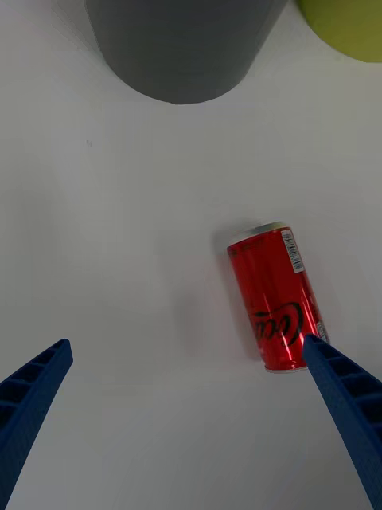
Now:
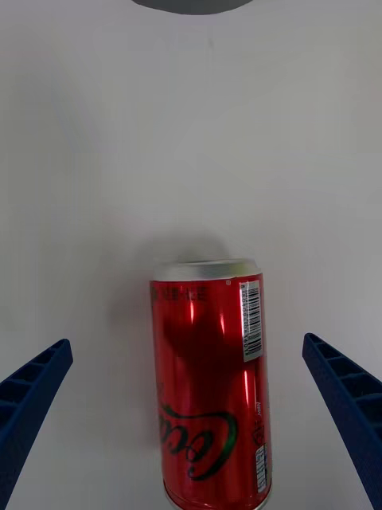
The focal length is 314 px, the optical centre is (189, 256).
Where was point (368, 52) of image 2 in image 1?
[316, 88]
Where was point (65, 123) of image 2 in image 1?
[153, 178]
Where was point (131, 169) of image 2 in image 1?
[196, 194]
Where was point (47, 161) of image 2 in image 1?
[149, 201]
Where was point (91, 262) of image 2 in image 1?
[187, 252]
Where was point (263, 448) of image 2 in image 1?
[320, 323]
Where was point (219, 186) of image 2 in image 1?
[249, 191]
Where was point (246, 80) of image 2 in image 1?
[247, 126]
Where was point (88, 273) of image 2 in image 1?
[188, 259]
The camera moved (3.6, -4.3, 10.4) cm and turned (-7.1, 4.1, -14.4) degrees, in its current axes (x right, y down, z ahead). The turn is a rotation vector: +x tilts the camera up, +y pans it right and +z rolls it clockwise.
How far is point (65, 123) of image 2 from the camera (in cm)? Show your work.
In image 1: (153, 178)
Lens distortion: small
Corrected for the turn = (153, 178) rotated by (7.1, -4.1, 14.4) degrees = (155, 125)
Parallax in x = 155 - 65 = 90 px
Pixels from centre = 155 - 189 = -34 px
Depth = (focal length × move right - pixels from centre × move ahead) / parallax = (314 × 3.6 - (-34) × 10.4) / 90 = (1130.4 - (-353.6)) / 90 = 1484 / 90 = 16.5 cm
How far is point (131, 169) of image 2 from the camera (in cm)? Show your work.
In image 1: (196, 194)
Lens distortion: small
Corrected for the turn = (196, 194) rotated by (7.1, -4.1, 14.4) degrees = (194, 154)
Parallax in x = 194 - 131 = 63 px
Pixels from centre = 194 - 189 = 5 px
Depth = (focal length × move right - pixels from centre × move ahead) / parallax = (314 × 3.6 - 5 × 10.4) / 63 = (1130.4 - 52) / 63 = 1078.4 / 63 = 17.1 cm
